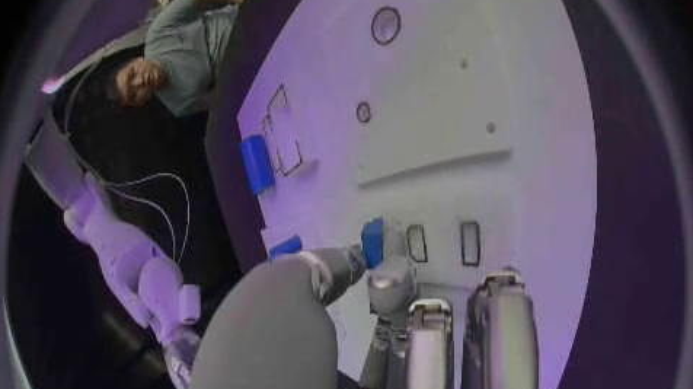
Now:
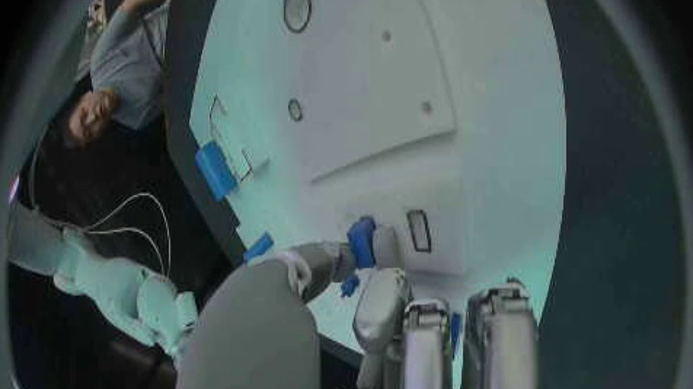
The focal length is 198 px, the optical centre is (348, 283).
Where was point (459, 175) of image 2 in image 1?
[509, 194]
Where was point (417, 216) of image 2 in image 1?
[469, 228]
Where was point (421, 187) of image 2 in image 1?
[476, 199]
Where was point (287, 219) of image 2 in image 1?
[324, 224]
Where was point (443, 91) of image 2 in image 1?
[504, 116]
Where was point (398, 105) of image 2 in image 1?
[464, 122]
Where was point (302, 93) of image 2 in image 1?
[374, 98]
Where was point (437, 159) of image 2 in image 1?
[491, 177]
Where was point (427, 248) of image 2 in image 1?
[475, 262]
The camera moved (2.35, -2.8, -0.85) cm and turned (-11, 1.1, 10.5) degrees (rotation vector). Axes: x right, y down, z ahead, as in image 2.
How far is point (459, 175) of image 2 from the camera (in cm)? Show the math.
Match in image 1: (509, 194)
Lens distortion: too large to triangulate
Estimated depth: about 8.4 cm
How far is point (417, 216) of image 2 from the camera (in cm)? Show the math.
Match in image 1: (469, 228)
Lens distortion: too large to triangulate
Estimated depth: about 10.7 cm
